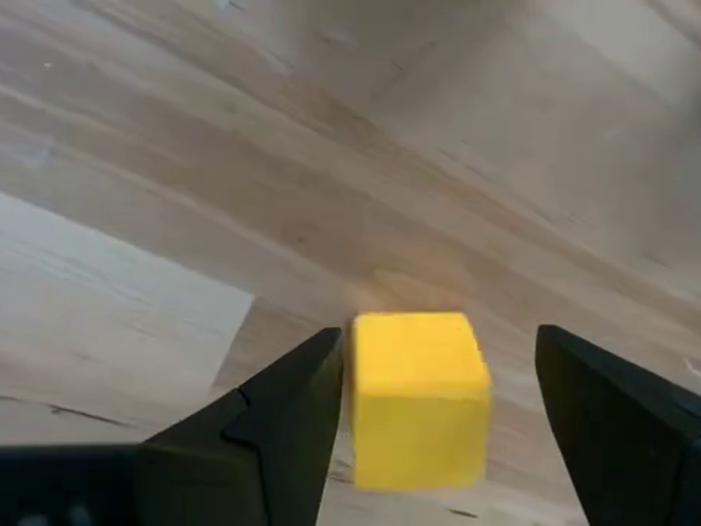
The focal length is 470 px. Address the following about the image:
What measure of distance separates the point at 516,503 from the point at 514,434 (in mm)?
34

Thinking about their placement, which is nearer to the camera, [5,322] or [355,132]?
[355,132]

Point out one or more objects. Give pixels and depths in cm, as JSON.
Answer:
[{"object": "yellow cube", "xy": [418, 395], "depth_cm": 9.5}]

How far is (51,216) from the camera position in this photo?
0.117 m

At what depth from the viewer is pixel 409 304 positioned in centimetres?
12.6

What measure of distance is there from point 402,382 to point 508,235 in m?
0.048

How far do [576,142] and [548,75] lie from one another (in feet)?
0.057

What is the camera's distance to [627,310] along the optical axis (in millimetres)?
126

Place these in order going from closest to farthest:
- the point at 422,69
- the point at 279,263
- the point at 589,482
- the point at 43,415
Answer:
the point at 589,482, the point at 422,69, the point at 279,263, the point at 43,415

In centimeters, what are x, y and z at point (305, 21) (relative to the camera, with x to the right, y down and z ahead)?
(-0.9, -4.9, 9.8)

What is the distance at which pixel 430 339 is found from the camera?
11.2 cm

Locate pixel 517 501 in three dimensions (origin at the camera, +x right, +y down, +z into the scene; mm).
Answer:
(59, 84, 161)

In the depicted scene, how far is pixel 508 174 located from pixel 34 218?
0.366 ft

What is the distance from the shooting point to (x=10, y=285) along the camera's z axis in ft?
0.410

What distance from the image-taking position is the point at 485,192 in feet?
0.368

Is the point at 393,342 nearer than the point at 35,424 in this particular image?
Yes

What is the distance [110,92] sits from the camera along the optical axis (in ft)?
0.344

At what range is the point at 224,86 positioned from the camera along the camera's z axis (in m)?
0.104
